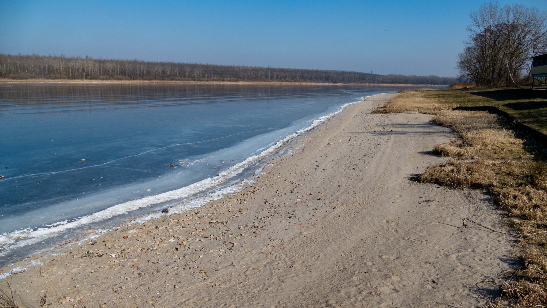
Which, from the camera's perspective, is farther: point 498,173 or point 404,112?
point 404,112

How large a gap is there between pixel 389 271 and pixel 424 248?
90 cm

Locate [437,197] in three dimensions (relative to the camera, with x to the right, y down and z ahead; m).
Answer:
(3.53, 0.93, 6.82)

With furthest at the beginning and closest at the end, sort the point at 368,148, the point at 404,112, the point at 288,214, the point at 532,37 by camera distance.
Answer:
1. the point at 532,37
2. the point at 404,112
3. the point at 368,148
4. the point at 288,214

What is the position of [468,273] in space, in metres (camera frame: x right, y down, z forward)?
(2.48, 1.52, 4.03)

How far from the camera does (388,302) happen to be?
11.8 ft

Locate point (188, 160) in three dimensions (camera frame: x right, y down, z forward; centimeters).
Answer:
(-307, 25, 1145)

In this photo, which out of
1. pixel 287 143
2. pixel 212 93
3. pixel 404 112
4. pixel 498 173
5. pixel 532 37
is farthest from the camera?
pixel 212 93

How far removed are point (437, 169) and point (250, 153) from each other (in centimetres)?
714

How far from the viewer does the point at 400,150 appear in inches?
461

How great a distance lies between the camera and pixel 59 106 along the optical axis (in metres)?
28.4

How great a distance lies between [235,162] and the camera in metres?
11.5

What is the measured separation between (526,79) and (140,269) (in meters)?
49.9

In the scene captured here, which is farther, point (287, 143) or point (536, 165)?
point (287, 143)

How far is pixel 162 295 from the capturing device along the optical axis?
3928 millimetres

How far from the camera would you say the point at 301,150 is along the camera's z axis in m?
13.0

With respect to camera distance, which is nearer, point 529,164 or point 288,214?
point 288,214

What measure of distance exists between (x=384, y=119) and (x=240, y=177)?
49.0 feet

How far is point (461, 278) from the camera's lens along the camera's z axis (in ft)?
12.9

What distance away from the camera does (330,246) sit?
4996 millimetres

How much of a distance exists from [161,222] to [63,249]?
5.41ft

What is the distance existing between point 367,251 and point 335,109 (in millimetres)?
27771

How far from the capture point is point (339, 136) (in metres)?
15.5
